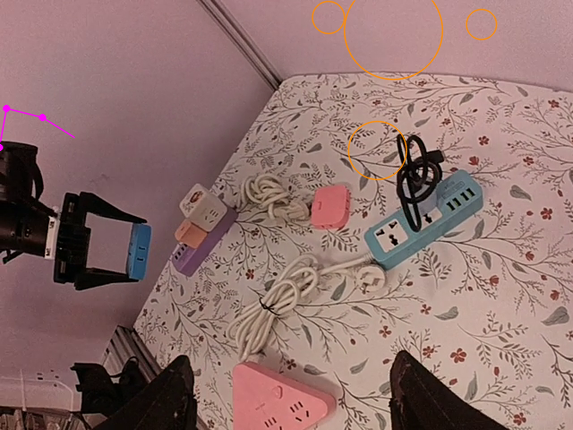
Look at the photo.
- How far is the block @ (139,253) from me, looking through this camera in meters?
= 0.311
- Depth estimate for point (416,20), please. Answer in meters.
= 0.393
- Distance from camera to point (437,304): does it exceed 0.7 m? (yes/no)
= no
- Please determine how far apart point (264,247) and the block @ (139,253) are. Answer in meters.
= 0.224
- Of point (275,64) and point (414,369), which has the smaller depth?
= point (414,369)
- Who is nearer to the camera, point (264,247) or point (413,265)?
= point (413,265)
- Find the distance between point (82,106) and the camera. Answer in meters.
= 0.463
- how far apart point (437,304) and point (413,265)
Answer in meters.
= 0.058
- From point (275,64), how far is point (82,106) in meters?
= 0.466
